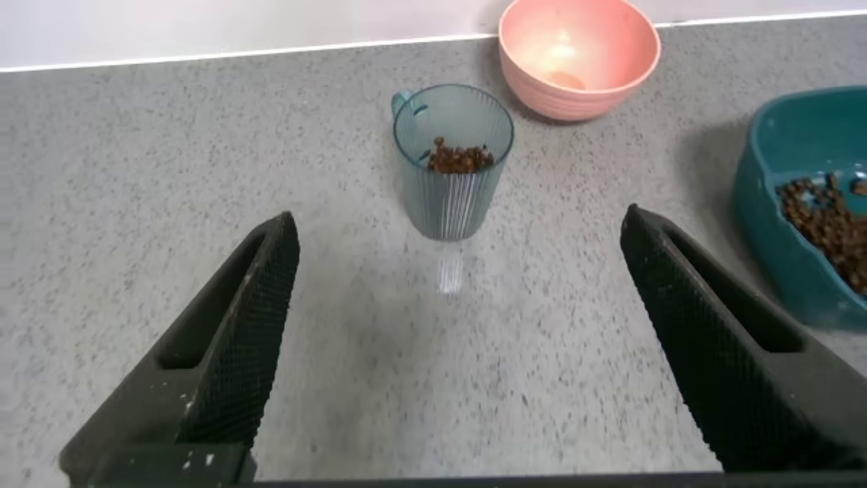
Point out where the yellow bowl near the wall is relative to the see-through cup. The bowl near the wall is pink, not yellow, and it is behind the see-through cup and to its right.
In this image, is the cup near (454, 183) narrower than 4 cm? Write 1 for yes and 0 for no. 0
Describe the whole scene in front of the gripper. Two black gripper fingers reach over a speckled grey surface with a pale wall behind it. A see-through bluish cup with a handle holds some small brown pieces, and a pink bowl sits behind it to the right. A teal container at the right edge holds more of the brown pieces.
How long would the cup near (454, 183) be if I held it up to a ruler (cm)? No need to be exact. 13 cm end to end.
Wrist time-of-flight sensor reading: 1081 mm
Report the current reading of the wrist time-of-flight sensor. The wrist time-of-flight sensor reads 1081 mm.
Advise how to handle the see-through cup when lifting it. Grip it gently around its sides and keep it upright so the contents don't spill.
